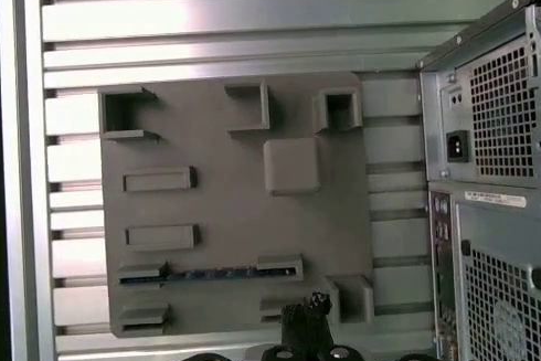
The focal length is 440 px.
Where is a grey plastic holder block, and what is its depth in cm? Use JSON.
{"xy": [234, 224], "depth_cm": 36.0}
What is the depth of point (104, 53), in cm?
37.0
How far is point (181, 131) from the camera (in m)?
0.362
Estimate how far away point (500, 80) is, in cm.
26.8
